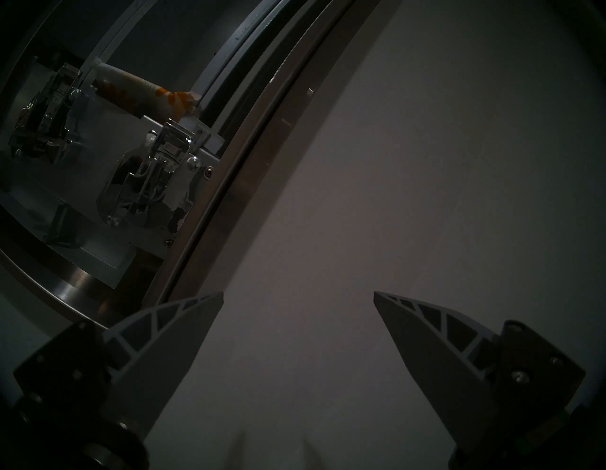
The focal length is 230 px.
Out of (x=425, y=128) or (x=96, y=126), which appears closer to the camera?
(x=96, y=126)

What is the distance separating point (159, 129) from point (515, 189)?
432 mm

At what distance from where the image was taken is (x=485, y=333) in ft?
0.200

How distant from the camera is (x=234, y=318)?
0.848 ft

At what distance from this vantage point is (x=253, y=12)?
7.44 inches

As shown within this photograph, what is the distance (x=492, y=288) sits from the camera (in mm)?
266

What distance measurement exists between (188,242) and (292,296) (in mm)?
138

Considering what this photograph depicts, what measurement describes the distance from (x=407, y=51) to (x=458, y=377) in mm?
357

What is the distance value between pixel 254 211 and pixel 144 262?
115mm

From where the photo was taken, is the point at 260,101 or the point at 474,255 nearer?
the point at 260,101

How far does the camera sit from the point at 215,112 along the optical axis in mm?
199

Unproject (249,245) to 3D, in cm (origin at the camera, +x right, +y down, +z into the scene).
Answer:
(-5.4, 1.3, 24.9)

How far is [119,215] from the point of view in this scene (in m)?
0.168

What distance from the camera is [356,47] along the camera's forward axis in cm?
24.3

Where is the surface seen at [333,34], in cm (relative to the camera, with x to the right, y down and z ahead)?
(4.0, -22.8, 23.3)

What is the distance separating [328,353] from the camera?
11.66 inches

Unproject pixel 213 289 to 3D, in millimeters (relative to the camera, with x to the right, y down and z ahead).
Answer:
(-93, 62, 247)

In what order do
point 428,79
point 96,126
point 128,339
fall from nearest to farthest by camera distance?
point 128,339 < point 96,126 < point 428,79

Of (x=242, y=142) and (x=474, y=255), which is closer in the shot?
(x=242, y=142)

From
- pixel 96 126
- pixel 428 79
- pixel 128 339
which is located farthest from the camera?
pixel 428 79

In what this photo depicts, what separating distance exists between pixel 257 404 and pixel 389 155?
14.46 inches

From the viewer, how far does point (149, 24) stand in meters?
0.181

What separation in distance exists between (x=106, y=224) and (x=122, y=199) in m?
0.026
